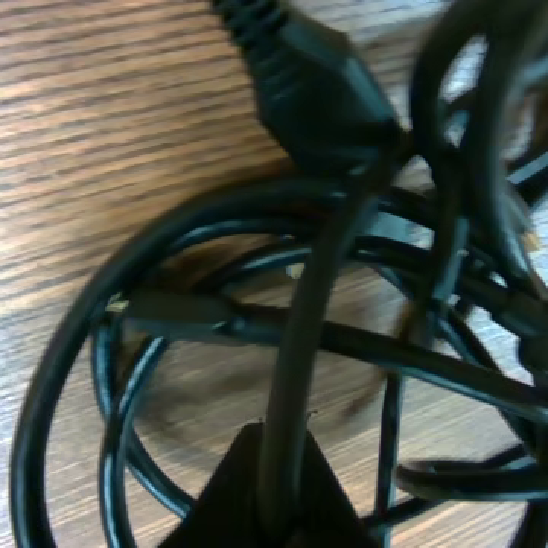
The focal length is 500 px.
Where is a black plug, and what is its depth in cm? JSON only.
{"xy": [326, 111], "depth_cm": 9.0}
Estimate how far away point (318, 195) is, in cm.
10.1
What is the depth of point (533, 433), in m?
0.102
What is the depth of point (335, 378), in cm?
14.1
